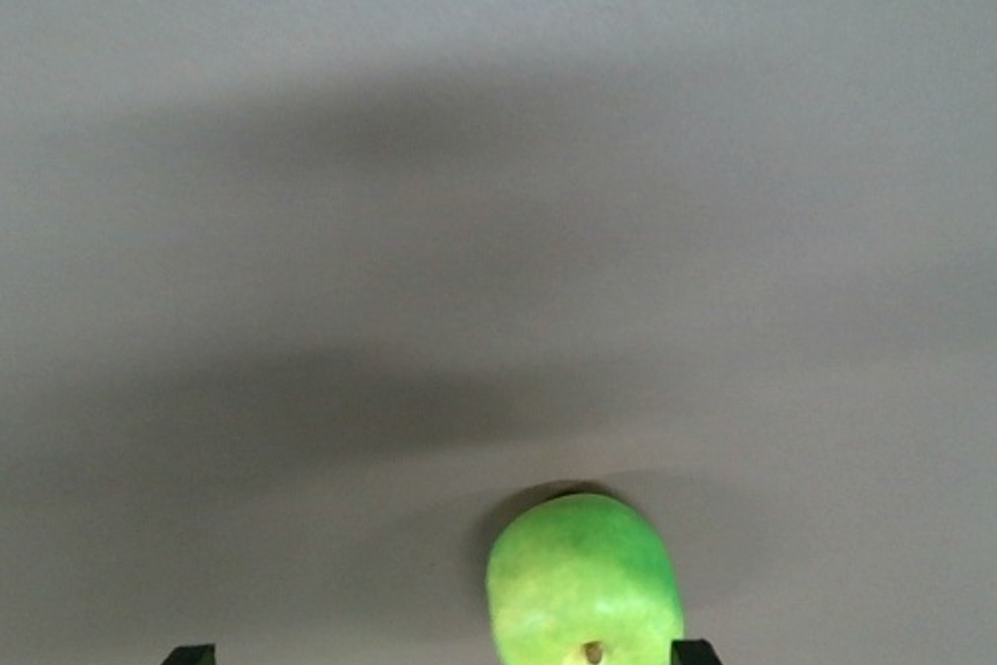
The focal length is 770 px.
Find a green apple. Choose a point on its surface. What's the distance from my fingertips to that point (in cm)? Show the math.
Where the fingertips would meet: pixel (444, 655), depth ≈ 16.4 cm
Green apple: pixel (580, 580), depth ≈ 28.2 cm
Forward = object depth − fingertip depth = 28.2 − 16.4 = 11.8 cm
Right of the fingertips ≈ 4.2 cm
Down from the fingertips ≈ 1.5 cm
Total distance = √(forward² + right² + down²) = √(11.8² + 4.2² + 1.5²) = 12.6 cm
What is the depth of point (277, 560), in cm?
35.4
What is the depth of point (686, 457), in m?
0.328
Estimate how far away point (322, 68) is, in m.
0.253
